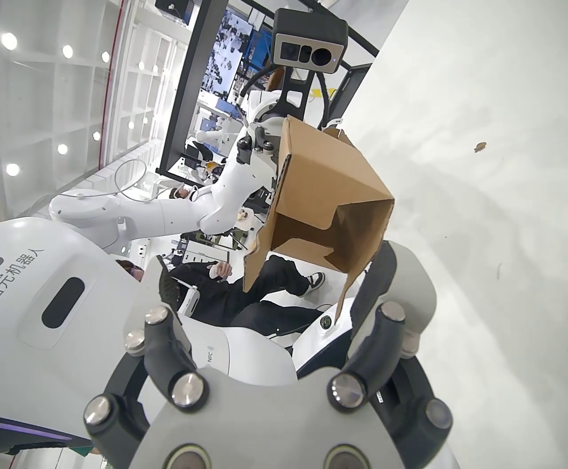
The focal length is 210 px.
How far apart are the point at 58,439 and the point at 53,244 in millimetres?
224

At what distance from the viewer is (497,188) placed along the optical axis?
0.703 ft

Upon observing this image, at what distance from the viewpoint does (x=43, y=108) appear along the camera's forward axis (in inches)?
116.71

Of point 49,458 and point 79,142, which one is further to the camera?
point 79,142

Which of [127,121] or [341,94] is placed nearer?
[341,94]

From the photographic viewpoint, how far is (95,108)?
13.000 feet

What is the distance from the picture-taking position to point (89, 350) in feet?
0.826

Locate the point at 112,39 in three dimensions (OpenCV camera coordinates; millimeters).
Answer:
(-2945, -3719, 3651)

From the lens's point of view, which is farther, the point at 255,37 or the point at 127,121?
the point at 127,121

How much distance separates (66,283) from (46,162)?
15.720 ft

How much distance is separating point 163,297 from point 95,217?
1.386ft

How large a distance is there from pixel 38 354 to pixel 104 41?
5.657 metres

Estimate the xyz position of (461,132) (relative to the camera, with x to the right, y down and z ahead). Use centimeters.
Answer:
(25.9, -14.4, 26.8)

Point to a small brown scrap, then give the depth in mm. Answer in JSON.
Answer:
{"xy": [480, 146], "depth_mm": 241}

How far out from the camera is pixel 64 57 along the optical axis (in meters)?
2.939

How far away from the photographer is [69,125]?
356.1cm

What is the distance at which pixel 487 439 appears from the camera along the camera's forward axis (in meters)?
0.163

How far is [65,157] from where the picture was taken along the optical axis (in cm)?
370.6
